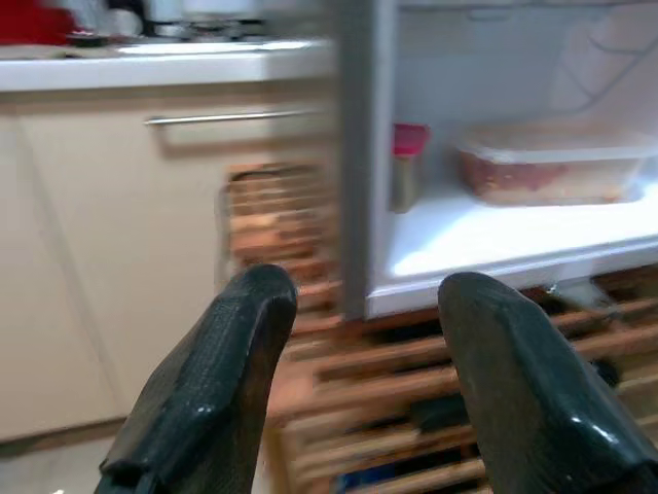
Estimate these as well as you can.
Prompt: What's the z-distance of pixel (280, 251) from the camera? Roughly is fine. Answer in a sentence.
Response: Relative to the camera, pixel (280, 251) sits at a depth of 402 mm.

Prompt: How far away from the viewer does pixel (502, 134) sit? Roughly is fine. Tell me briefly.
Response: The camera sees pixel (502, 134) at a depth of 445 mm.

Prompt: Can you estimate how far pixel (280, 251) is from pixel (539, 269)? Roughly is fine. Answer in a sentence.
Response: In the real scene, pixel (539, 269) and pixel (280, 251) are separated by 224 mm, point to point.

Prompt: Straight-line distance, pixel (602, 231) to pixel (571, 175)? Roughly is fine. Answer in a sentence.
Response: A string stretched from pixel (602, 231) to pixel (571, 175) would measure 62 mm.

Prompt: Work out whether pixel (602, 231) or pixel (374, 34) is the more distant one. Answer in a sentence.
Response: Measured from the camera, the farther of pixel (602, 231) and pixel (374, 34) is pixel (602, 231).

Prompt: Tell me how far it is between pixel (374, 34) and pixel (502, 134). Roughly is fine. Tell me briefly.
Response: Pixel (374, 34) and pixel (502, 134) are 277 mm apart.

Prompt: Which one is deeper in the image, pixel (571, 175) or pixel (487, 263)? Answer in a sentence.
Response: Of pixel (487, 263) and pixel (571, 175), the camera is farther from pixel (571, 175).

